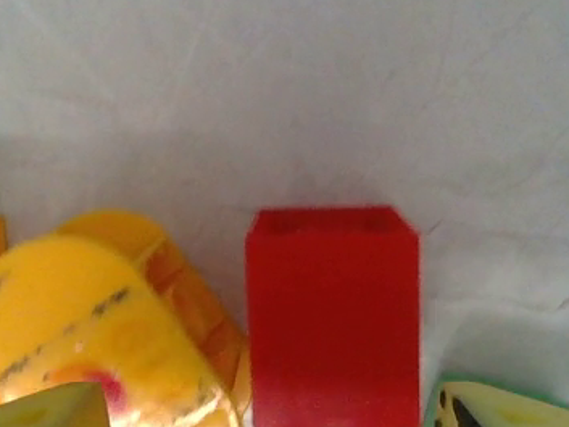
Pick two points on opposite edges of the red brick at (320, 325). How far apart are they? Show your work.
Actual span ≈ 3.2 cm
Endpoints: (247, 327), (421, 324)
Span in the image = sqrt((421 - 247)^2 + (327 - 324)^2) = 174 px
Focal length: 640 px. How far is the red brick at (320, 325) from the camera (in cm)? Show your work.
Distance = focal length * actual span / span in the image = 640 * 3.2 / 174 = 11.8 cm
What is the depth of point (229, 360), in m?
0.133
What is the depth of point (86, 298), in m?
0.118
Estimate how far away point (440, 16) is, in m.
0.139
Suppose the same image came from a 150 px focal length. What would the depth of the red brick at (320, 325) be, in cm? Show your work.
Distance = focal length * actual span / span in the image = 150 * 3.2 / 174 = 2.8 cm
